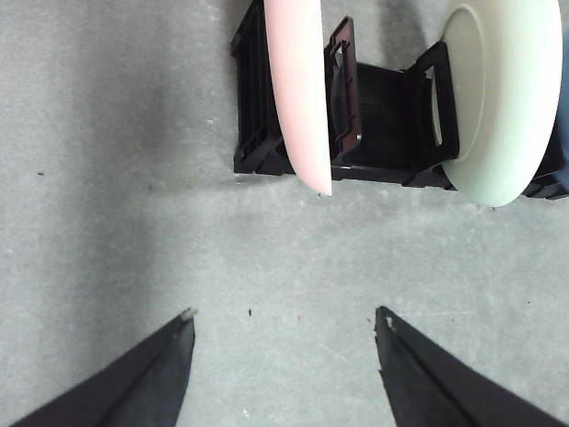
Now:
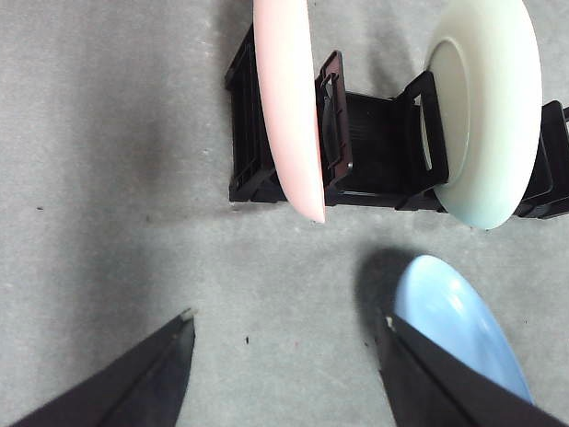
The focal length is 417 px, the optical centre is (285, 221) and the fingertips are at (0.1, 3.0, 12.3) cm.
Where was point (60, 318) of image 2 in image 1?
[61, 286]
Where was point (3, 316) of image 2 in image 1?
[4, 281]
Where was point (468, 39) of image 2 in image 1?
[485, 7]
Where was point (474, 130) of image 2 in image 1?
[488, 103]
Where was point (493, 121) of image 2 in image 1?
[509, 93]
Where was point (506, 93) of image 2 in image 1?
[525, 64]
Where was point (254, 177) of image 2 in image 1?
[260, 147]
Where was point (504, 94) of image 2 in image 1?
[522, 65]
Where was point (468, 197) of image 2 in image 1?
[476, 174]
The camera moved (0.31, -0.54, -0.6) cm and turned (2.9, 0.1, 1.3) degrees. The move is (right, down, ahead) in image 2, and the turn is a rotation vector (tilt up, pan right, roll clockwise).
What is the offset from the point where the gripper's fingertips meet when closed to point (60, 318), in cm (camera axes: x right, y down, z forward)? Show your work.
Same point in image 1: (61, 286)
Lens distortion: small
Corrected for the turn = (61, 286) rotated by (-2.9, -0.1, -1.3) degrees = (60, 313)
Shift in y = 313 - 318 = -5 px, too small to triangulate
Depth by eye ~ 28.8 cm
Right of the camera = (x - centre x) * depth / focal length = (60 - 285) * 28.8 / 417 = -15.5 cm
Down from the camera = (y - centre y) * depth / focal length = (318 - 221) * 28.8 / 417 = 6.7 cm
From the fingertips = (right, down, depth) - fingertips = (-15.5, 6.7, 28.8) - (0.1, 3.0, 12.3) = (-15.6, 3.7, 16.5) cm
Would the fingertips close on that exact spot? no
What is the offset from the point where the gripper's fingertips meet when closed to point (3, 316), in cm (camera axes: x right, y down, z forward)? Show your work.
Same point in image 1: (4, 281)
Lens distortion: small
Corrected for the turn = (4, 281) rotated by (-2.9, -0.1, -1.3) degrees = (2, 309)
Shift in y = 309 - 316 = -7 px, too small to triangulate
Depth by eye ~ 27.6 cm
Right of the camera = (x - centre x) * depth / focal length = (3 - 285) * 27.6 / 417 = -18.7 cm
Down from the camera = (y - centre y) * depth / focal length = (316 - 221) * 27.6 / 417 = 6.3 cm
From the fingertips = (right, down, depth) - fingertips = (-18.7, 6.3, 27.6) - (0.1, 3.0, 12.3) = (-18.8, 3.3, 15.3) cm
Would the fingertips close on that exact spot? no
